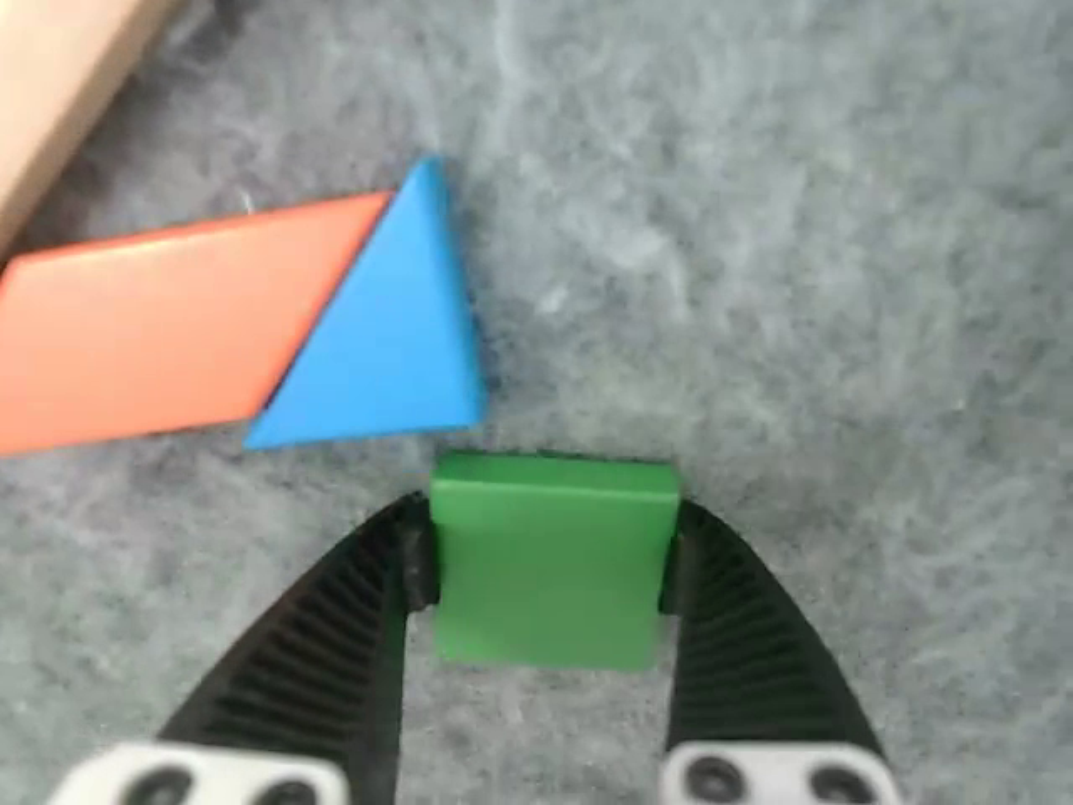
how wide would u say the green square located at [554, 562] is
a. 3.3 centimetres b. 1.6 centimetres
a.
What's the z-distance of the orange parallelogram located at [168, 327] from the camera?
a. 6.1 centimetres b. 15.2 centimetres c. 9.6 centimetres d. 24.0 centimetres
c.
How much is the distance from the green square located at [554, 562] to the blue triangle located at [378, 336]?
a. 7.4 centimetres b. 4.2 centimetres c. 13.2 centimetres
b.
